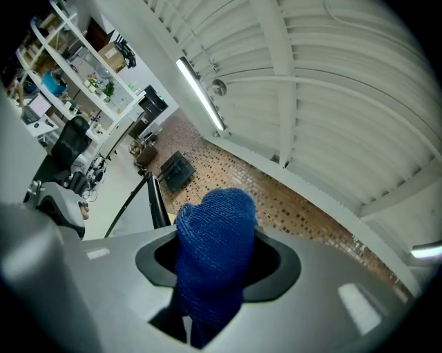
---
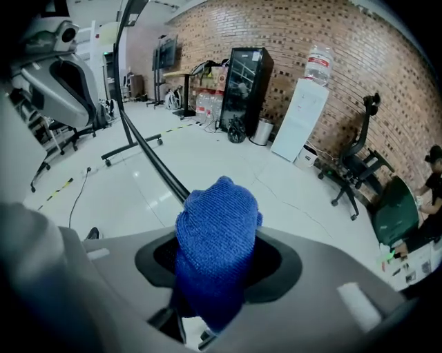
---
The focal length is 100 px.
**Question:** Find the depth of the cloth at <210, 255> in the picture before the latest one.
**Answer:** Somewhere near 7.1 centimeters.

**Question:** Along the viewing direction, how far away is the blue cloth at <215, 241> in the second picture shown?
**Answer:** Around 6.6 centimeters.

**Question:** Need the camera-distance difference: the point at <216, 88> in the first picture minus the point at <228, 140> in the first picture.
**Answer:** Around -115.7 centimeters, I think.

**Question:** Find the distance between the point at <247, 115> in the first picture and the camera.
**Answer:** 138.0 centimeters from the camera.

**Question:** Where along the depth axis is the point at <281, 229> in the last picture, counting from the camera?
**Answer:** Its depth is about 43.9 centimeters.

